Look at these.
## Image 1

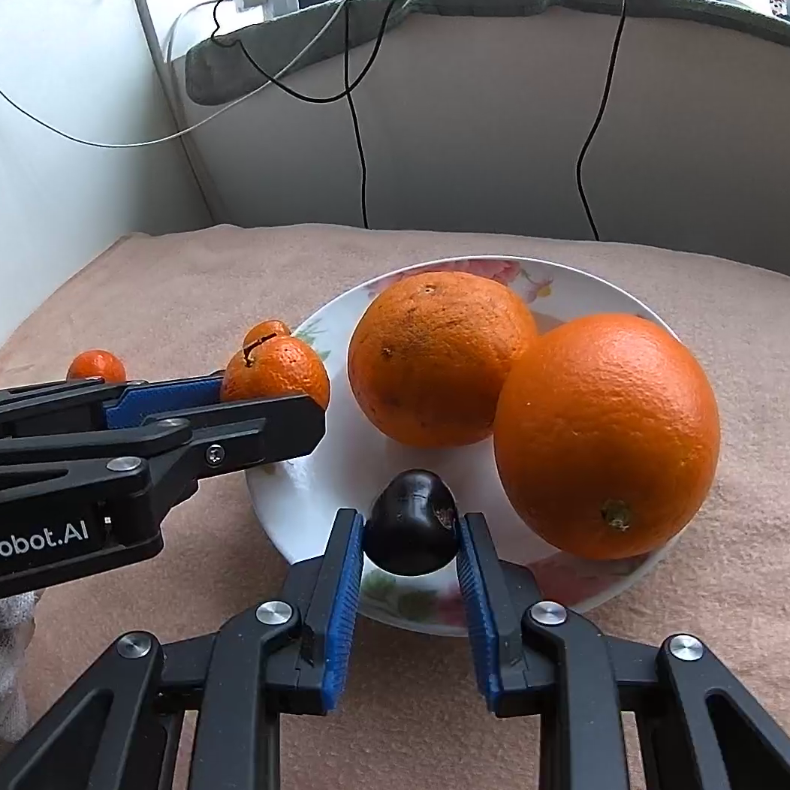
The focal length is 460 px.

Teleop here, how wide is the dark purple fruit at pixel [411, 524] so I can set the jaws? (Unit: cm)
2.3 centimeters, roughly.

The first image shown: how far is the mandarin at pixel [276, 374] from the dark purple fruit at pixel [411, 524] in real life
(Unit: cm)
approx 6.3 centimeters

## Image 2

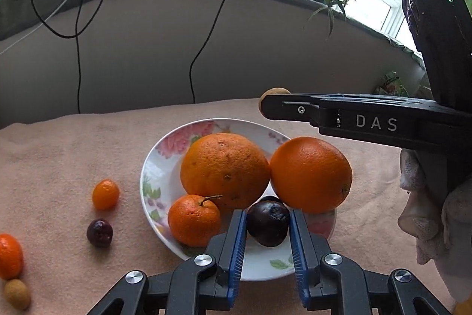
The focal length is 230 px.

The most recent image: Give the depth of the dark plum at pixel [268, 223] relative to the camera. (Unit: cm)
Maybe 11.0 centimeters.

